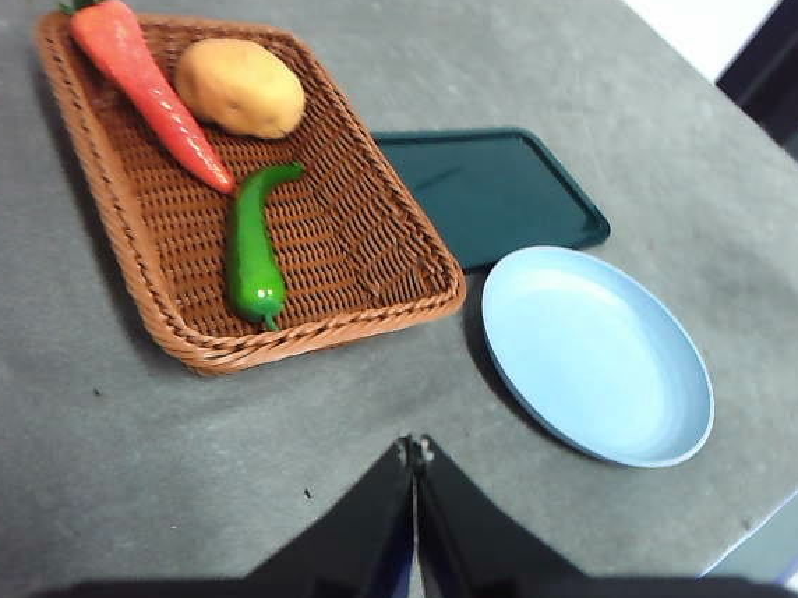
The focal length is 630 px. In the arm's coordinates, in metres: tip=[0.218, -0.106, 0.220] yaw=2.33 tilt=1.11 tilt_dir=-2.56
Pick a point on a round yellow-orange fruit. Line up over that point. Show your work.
Round yellow-orange fruit: at (232, 82)
Going straight down, the gripper lands: below the picture
Error right in the picture ≈ -0.083 m
Error up in the picture ≈ 0.347 m
Picture right, in the arm's axes = (cos(yaw), sin(yaw)) = (cos(2.33), sin(2.33)) = (-0.688, 0.725)
Picture up, in the arm's axes = (-sin(yaw), cos(yaw)) = (-0.725, -0.688)
Move = error right × picture right + error up × picture up = -0.083 × (-0.688, 0.725) + 0.347 × (-0.725, -0.688) = (-0.194, -0.299) m
Goal = tip + move = (0.218, -0.106) + (-0.194, -0.299) = (0.024, -0.405) m
Length of the move = √((-0.194)² + (-0.299)²) = 0.356 m
Already lined up (within 0.02 m)? 0.356 ≥ 0.02, so no
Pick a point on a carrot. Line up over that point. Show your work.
Carrot: at (105, 28)
Going straight down, the gripper lands: below the picture
Error right in the picture ≈ -0.162 m
Error up in the picture ≈ 0.335 m
Picture right, in the arm's axes = (cos(yaw), sin(yaw)) = (cos(2.33), sin(2.33)) = (-0.688, 0.725)
Picture up, in the arm's axes = (-sin(yaw), cos(yaw)) = (-0.725, -0.688)
Move = error right × picture right + error up × picture up = -0.162 × (-0.688, 0.725) + 0.335 × (-0.725, -0.688) = (-0.131, -0.348) m
Goal = tip + move = (0.218, -0.106) + (-0.131, -0.348) = (0.087, -0.454) m
Length of the move = √((-0.131)² + (-0.348)²) = 0.372 m
Already lined up (within 0.02 m)? 0.372 ≥ 0.02, so no
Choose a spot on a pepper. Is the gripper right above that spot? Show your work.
Pepper: at (257, 292)
Going straight down, the gripper lands: below the picture
Error right in the picture ≈ -0.037 m
Error up in the picture ≈ 0.189 m
Picture right, in the arm's axes = (cos(yaw), sin(yaw)) = (cos(2.33), sin(2.33)) = (-0.688, 0.725)
Picture up, in the arm's axes = (-sin(yaw), cos(yaw)) = (-0.725, -0.688)
Move = error right × picture right + error up × picture up = -0.037 × (-0.688, 0.725) + 0.189 × (-0.725, -0.688) = (-0.112, -0.157) m
Goal = tip + move = (0.218, -0.106) + (-0.112, -0.157) = (0.106, -0.263) m
Length of the move = √((-0.112)² + (-0.157)²) = 0.193 m
Lined up (within 0.02 m)? 0.193 ≥ 0.02, so no
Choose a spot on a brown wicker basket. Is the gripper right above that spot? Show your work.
Brown wicker basket: at (369, 268)
Going straight down, the gripper lands: below the picture
Error right in the picture ≈ 0.033 m
Error up in the picture ≈ 0.256 m
Picture right, in the arm's axes = (cos(yaw), sin(yaw)) = (cos(2.33), sin(2.33)) = (-0.688, 0.725)
Picture up, in the arm's axes = (-sin(yaw), cos(yaw)) = (-0.725, -0.688)
Move = error right × picture right + error up × picture up = 0.033 × (-0.688, 0.725) + 0.256 × (-0.725, -0.688) = (-0.208, -0.152) m
Goal = tip + move = (0.218, -0.106) + (-0.208, -0.152) = (0.010, -0.258) m
Length of the move = √((-0.208)² + (-0.152)²) = 0.258 m
Lined up (within 0.02 m)? 0.258 ≥ 0.02, so no
